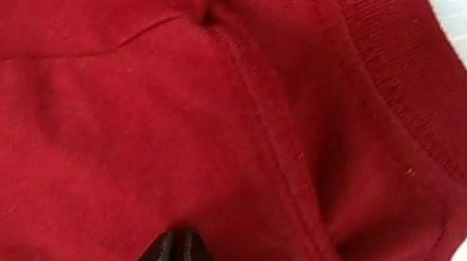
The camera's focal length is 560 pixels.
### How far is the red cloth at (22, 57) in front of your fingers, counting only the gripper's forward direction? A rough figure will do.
3 centimeters forward.

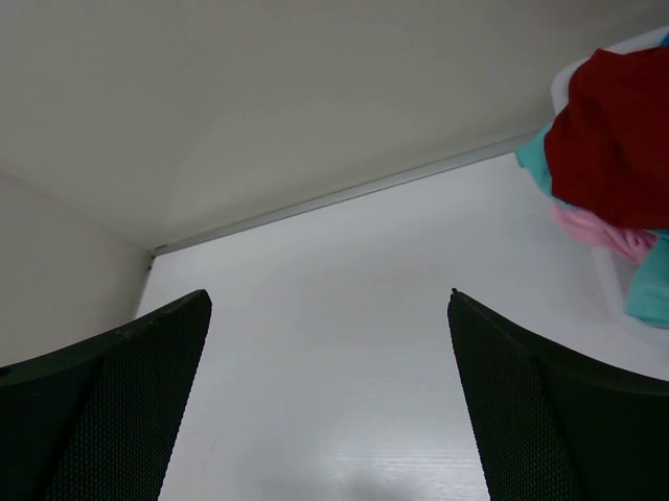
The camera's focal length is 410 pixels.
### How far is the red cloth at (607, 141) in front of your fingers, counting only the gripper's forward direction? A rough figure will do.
23 centimeters forward.

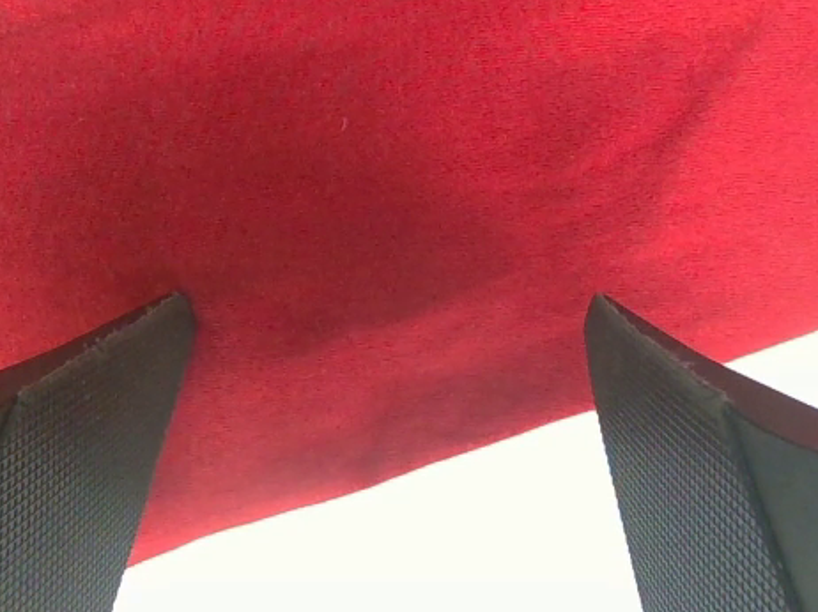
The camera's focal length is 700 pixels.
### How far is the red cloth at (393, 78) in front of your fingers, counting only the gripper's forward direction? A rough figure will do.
4 centimeters forward.

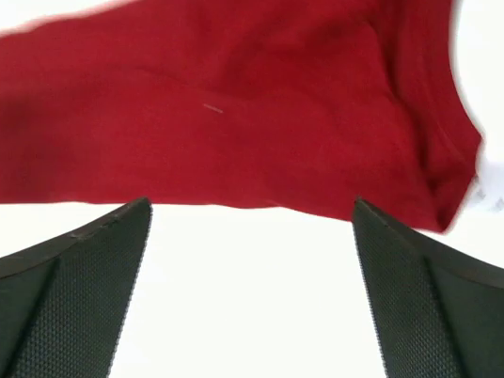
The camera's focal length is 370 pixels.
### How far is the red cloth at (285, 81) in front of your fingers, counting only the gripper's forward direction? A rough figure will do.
17 centimeters forward.

